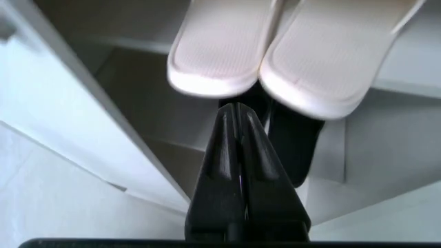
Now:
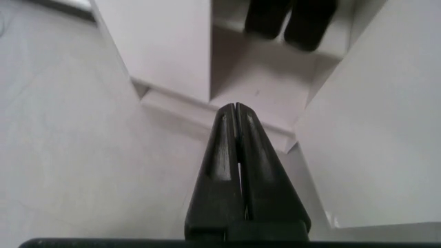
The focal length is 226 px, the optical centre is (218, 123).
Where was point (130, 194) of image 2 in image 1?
out of view
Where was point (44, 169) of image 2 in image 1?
out of view
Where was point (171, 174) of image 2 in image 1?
out of view
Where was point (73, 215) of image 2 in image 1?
out of view
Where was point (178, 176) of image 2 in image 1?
out of view
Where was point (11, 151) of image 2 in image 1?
out of view
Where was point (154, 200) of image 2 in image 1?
out of view
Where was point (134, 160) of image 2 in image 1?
out of view
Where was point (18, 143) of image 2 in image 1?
out of view
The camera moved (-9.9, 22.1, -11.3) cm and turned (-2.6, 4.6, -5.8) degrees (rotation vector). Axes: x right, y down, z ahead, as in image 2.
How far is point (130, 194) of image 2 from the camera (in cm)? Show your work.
Match in image 1: out of view, so can't triangulate
Estimated depth ≈ 73.5 cm
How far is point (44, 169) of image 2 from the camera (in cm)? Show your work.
Match in image 1: out of view, so can't triangulate
Estimated depth ≈ 77.3 cm
